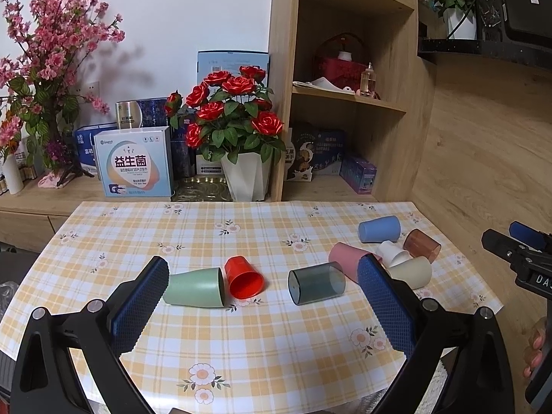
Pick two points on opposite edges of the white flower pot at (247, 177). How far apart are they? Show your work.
Physical size ≈ 13.5 cm
Edge pixels: (226, 179), (269, 175)
Size in the image = √((269 − 226)² + (179 − 175)²) = 43 px
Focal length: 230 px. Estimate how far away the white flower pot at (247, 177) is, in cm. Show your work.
Distance from the camera = focal length × physical size ÷ size in the image = 230 × 13.5 ÷ 43 = 72.2 cm
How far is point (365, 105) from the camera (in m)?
0.908
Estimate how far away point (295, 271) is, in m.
0.402
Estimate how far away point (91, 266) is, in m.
0.410
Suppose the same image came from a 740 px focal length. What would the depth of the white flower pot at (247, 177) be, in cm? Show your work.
Distance from the camera = focal length × physical size ÷ size in the image = 740 × 13.5 ÷ 43 = 232.3 cm
